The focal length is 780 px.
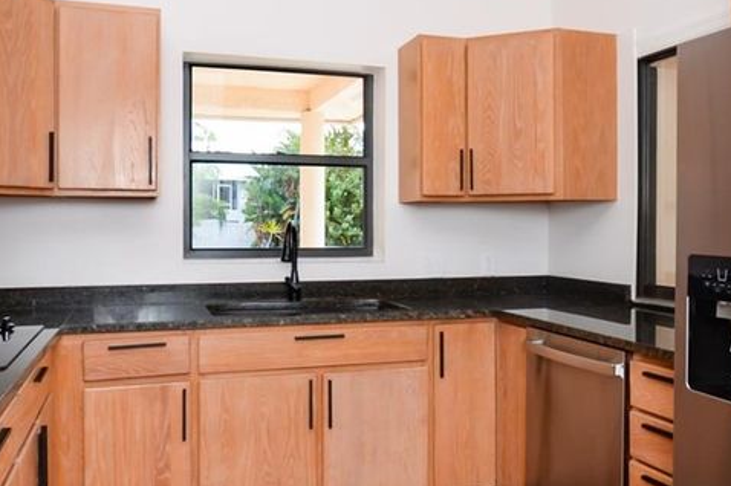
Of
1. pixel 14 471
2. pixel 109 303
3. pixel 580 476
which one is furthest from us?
pixel 109 303

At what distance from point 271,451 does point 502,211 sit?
1770mm

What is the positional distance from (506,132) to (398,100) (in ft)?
2.04

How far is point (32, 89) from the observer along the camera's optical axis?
3.07 meters

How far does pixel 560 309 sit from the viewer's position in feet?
11.2

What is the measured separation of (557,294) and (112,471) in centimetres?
229

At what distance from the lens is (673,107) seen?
3.37m

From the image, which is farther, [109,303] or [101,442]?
[109,303]

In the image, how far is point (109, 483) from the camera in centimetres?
298

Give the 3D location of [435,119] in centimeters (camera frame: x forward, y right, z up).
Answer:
(360, 34, 58)

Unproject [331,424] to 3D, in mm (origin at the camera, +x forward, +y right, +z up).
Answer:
(3204, -129, -741)

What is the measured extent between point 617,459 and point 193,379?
5.24ft

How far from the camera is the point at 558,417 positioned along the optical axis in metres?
2.93

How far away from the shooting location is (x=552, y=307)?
350 centimetres

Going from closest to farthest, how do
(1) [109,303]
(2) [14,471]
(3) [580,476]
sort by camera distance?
(2) [14,471] → (3) [580,476] → (1) [109,303]

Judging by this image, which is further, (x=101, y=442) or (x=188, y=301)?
(x=188, y=301)

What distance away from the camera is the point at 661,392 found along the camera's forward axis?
235 cm

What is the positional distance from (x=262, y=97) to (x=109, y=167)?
916 mm

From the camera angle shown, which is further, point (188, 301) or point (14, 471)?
point (188, 301)

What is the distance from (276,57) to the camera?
12.2ft

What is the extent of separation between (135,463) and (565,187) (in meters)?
2.16

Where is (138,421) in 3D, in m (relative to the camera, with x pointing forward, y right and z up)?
(3.00, -0.84, -0.67)

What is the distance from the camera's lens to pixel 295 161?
12.7 feet
